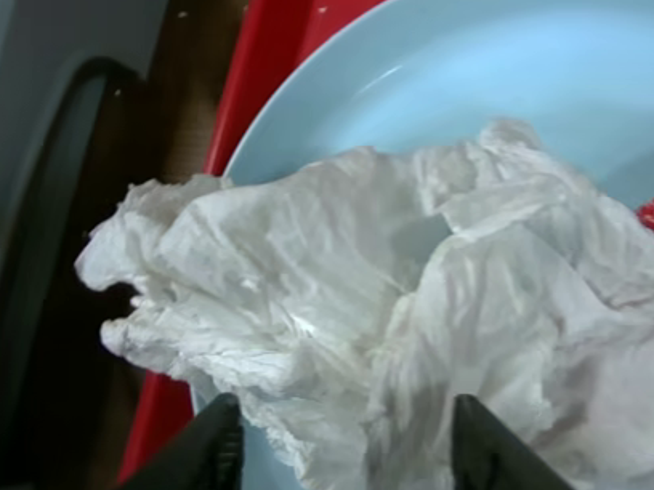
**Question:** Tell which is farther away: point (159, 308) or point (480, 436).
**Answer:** Point (159, 308).

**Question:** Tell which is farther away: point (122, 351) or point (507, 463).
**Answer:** Point (122, 351).

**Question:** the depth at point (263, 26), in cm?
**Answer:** 16.7 centimeters.

